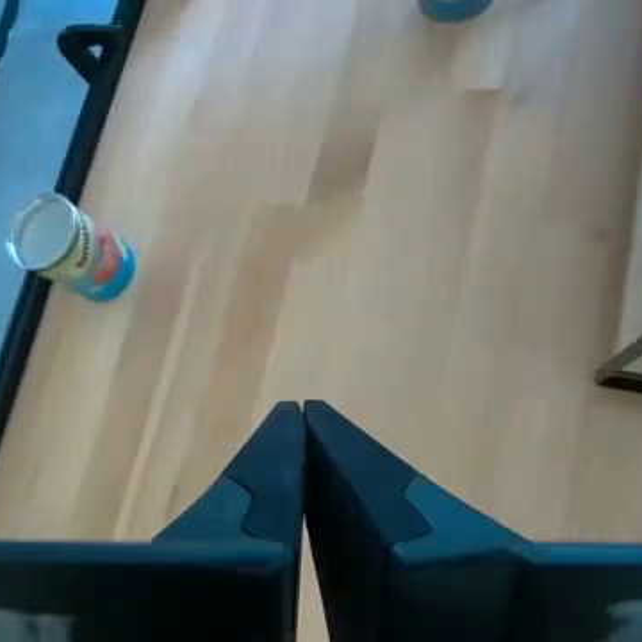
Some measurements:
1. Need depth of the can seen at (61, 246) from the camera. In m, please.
0.471 metres.
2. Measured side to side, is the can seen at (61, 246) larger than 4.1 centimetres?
Yes.
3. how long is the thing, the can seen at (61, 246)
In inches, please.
4.5 inches.
